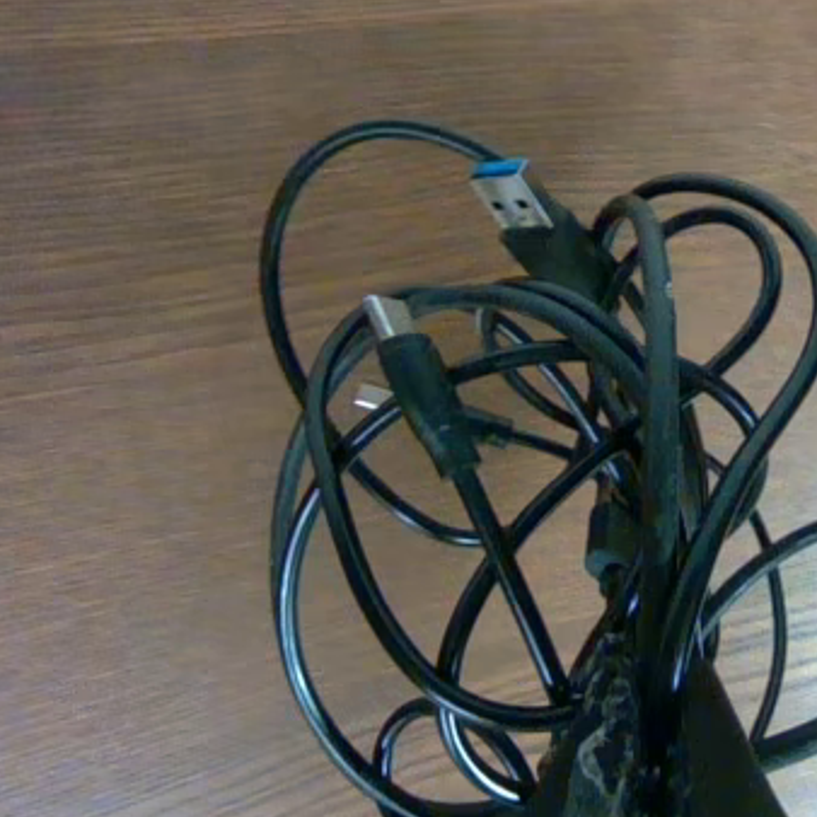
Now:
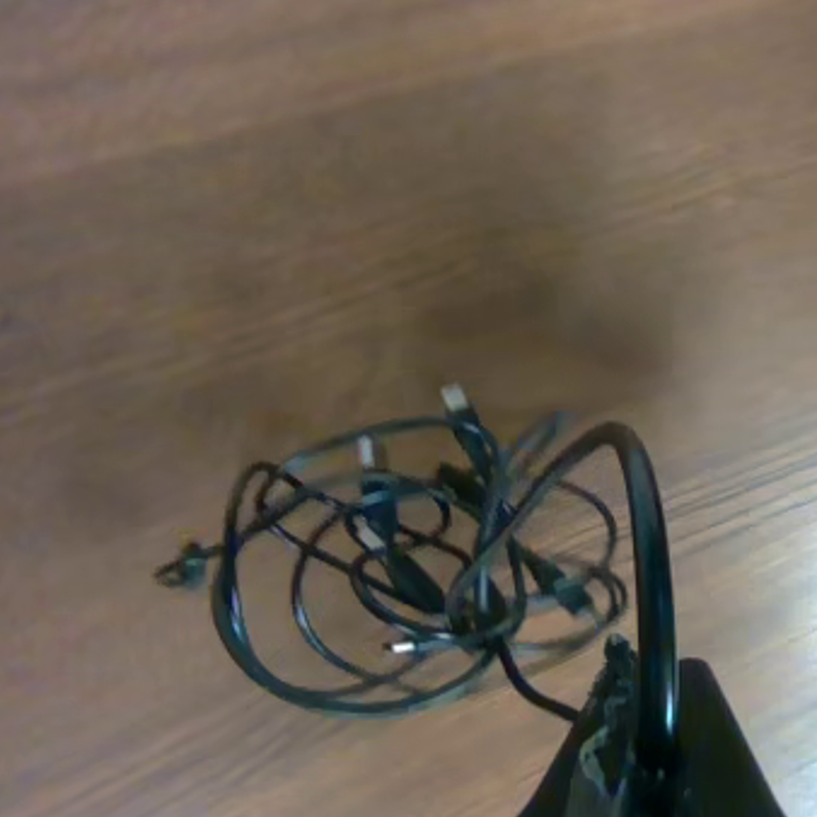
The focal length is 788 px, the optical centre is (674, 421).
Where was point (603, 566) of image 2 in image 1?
hidden
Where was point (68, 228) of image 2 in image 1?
[5, 129]
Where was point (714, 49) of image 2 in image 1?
out of view
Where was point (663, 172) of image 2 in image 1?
[816, 182]
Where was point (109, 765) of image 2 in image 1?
out of view
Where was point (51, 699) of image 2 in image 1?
out of view
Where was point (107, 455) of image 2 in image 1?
[2, 448]
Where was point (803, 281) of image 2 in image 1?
out of view
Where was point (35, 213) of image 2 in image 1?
out of view
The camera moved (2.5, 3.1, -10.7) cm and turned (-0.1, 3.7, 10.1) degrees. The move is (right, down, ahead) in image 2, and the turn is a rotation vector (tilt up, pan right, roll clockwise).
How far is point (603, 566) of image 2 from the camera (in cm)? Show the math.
Match in image 1: hidden, so can't triangulate
Estimated depth ≈ 39.9 cm
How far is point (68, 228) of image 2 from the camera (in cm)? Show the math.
Match in image 1: (5, 129)
Lens distortion: too large to triangulate
Estimated depth ≈ 33.5 cm
